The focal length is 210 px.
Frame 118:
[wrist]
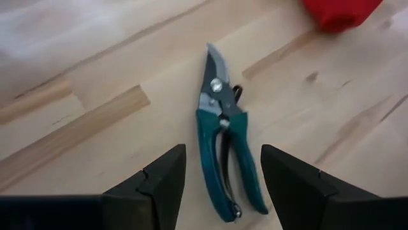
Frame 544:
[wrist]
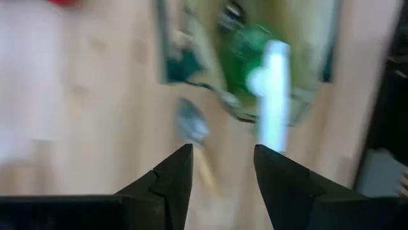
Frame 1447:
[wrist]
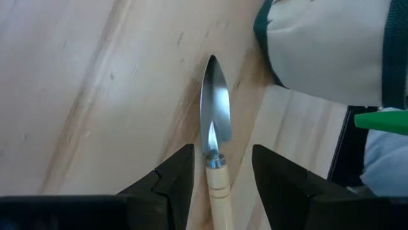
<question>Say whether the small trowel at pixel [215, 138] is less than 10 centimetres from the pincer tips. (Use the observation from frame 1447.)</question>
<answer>yes</answer>
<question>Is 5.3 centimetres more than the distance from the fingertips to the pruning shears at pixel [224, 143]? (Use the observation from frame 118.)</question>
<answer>no</answer>
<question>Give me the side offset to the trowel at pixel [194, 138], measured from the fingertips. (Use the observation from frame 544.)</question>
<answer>Something like 3.0 centimetres to the left.</answer>
